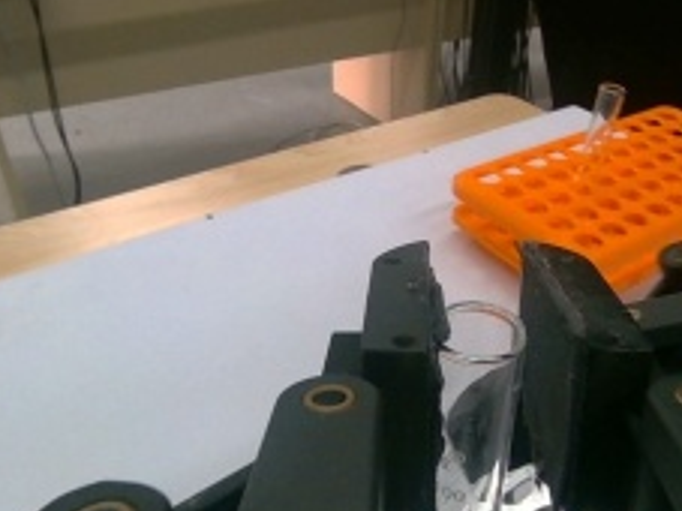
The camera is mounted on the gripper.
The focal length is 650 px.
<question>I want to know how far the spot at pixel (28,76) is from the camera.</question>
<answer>About 4.8 feet</answer>
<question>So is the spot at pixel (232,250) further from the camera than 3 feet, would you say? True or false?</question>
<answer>False</answer>
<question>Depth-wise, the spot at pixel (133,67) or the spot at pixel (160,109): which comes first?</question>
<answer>The spot at pixel (133,67)</answer>
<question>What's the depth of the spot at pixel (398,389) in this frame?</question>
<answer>About 0.3 feet</answer>
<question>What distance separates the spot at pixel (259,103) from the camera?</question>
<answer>About 7.9 feet</answer>
